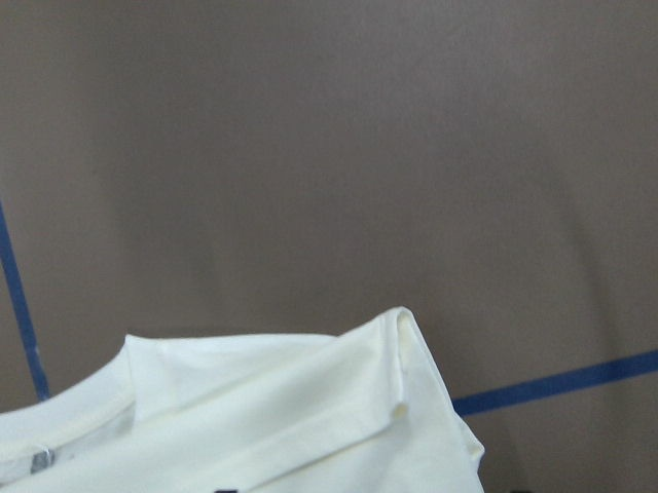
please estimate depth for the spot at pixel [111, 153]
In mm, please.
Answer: Around 285 mm
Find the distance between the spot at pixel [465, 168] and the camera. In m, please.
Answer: Around 0.244 m
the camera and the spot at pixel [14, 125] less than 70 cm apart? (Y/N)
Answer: Y
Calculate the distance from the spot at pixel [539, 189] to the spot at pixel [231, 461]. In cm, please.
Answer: Around 21.6 cm
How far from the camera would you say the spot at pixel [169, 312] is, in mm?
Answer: Around 275 mm
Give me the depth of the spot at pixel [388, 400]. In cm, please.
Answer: Around 24.1 cm
